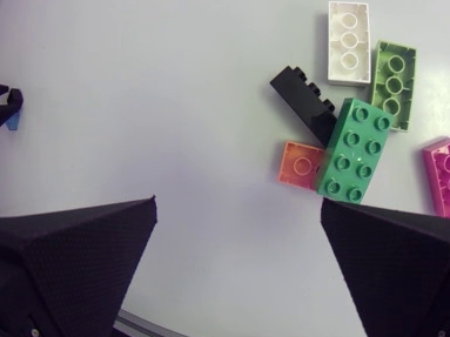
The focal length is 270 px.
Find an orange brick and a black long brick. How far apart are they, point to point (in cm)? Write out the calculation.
Orange brick: at (301, 164), depth: about 19.0 cm
Black long brick: at (304, 103), depth: about 17.8 cm
Gap in the image plane: about 4.3 cm
Depth gap = 19.0 - 17.8 = 1.2 cm
Total distance = sqrt(gap in the image plane^2 + depth gap^2) = sqrt(4.3^2 + 1.2^2) = 4.5 cm
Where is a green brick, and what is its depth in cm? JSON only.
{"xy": [357, 149], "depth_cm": 15.3}
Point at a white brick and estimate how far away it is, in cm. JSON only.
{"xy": [349, 41], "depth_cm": 17.7}
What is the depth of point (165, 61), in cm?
25.0
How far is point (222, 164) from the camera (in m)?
0.23
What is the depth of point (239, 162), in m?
0.23
